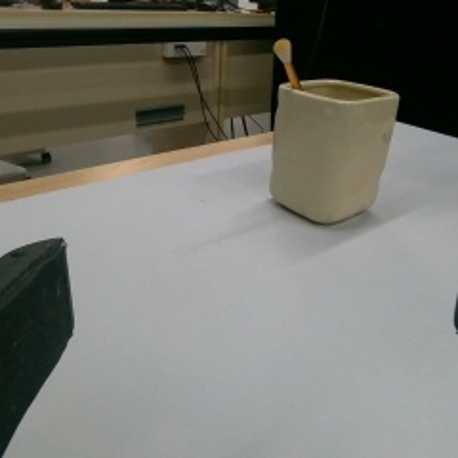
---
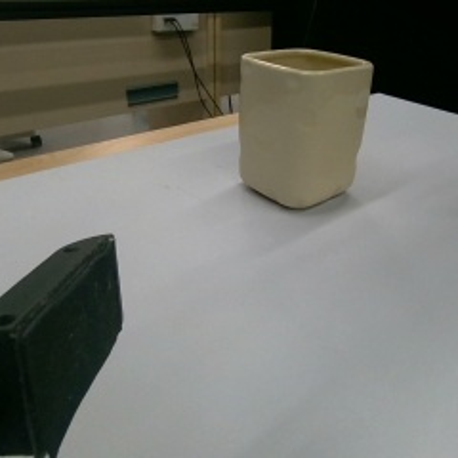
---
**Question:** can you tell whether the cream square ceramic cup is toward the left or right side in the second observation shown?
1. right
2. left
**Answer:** 1

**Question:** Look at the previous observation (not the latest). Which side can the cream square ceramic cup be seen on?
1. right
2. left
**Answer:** 1

